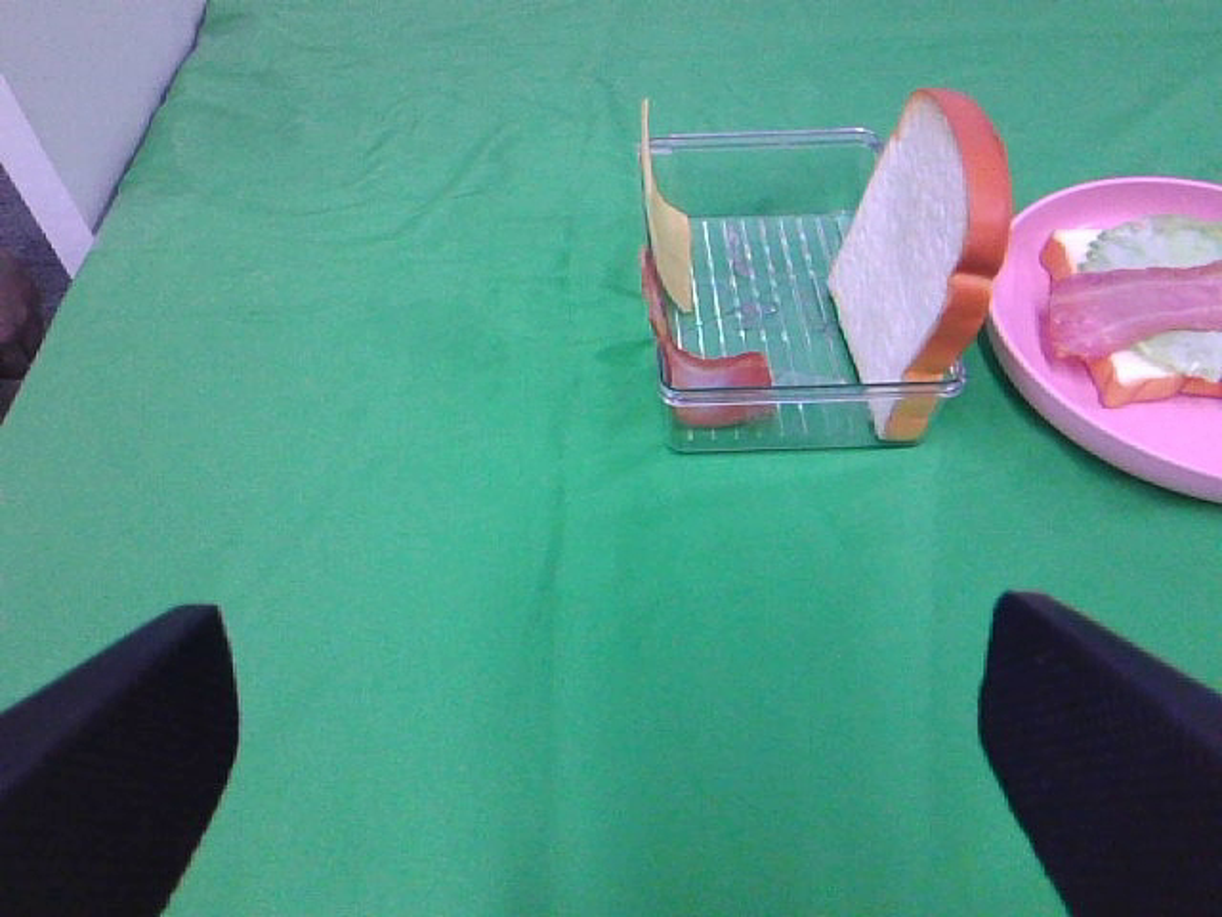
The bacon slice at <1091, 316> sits 45.7cm from the camera.
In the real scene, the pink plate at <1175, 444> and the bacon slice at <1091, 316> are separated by 7.0cm, point to point.
